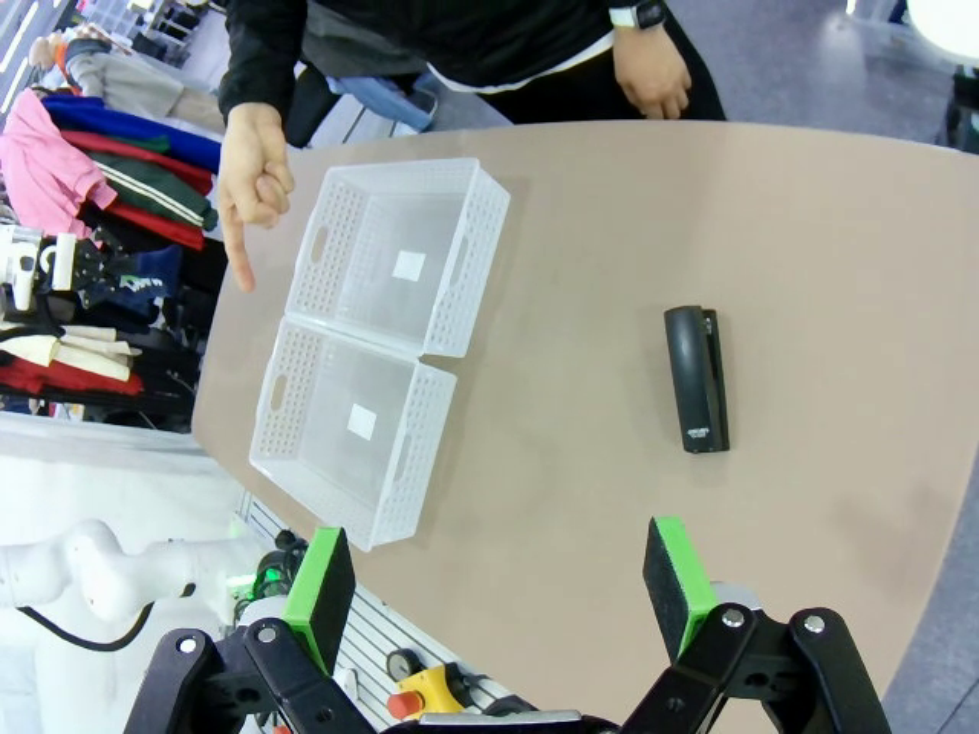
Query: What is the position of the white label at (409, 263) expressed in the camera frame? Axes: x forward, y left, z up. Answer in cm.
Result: (69.0, 10.3, 14.4)
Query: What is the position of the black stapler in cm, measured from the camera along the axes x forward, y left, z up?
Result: (40.7, -15.4, 4.1)
